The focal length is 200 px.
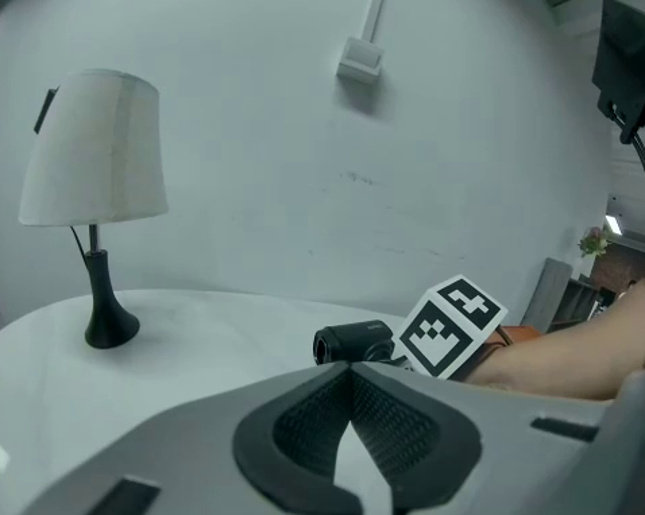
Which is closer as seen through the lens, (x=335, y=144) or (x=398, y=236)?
(x=335, y=144)

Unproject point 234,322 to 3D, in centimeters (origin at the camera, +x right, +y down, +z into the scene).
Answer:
(-17.7, 12.7, 38.2)

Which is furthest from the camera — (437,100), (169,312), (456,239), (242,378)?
(456,239)

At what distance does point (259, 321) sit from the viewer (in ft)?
1.33

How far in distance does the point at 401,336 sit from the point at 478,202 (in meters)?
0.56

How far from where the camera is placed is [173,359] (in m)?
0.26

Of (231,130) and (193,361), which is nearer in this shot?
(193,361)

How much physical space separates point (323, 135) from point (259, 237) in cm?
26.5

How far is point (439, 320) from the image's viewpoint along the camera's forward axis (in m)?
0.15

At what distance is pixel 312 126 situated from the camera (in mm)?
403

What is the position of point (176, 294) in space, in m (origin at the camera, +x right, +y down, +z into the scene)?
(-0.336, 0.080, 0.419)

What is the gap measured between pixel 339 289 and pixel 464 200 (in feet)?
1.44

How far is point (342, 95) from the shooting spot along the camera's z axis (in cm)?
38.7

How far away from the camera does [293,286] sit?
1.638 ft

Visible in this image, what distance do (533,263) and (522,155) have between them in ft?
1.51

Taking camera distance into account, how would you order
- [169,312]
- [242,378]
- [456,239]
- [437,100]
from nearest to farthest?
[242,378] < [169,312] < [437,100] < [456,239]

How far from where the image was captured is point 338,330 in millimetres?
267

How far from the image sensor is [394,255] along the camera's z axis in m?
0.51

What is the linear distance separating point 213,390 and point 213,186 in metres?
0.39

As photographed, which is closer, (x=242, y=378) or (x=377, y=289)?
(x=242, y=378)

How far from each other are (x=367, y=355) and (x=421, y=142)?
1.624 feet

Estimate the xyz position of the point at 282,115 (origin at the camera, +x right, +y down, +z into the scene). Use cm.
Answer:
(-9.1, -30.3, 39.0)

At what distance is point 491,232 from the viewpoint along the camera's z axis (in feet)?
1.73
